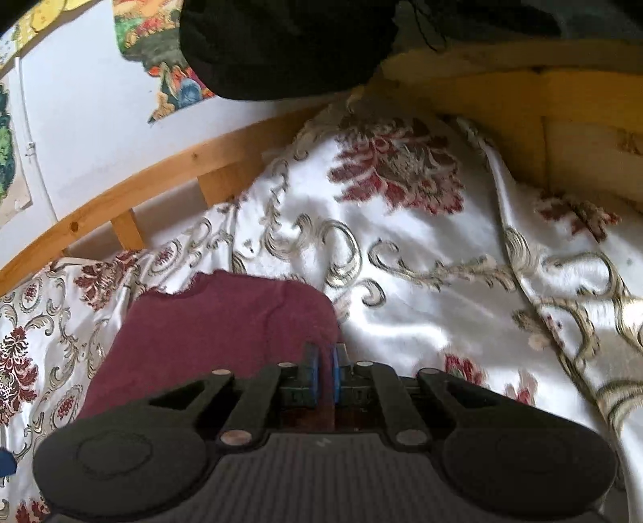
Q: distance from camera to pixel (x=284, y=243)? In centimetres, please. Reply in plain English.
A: Roughly 31.7 cm.
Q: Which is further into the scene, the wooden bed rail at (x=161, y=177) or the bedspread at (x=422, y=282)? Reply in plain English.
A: The wooden bed rail, I'd say.
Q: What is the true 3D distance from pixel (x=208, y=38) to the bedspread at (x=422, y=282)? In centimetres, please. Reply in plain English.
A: Straight line: 31.2 cm.
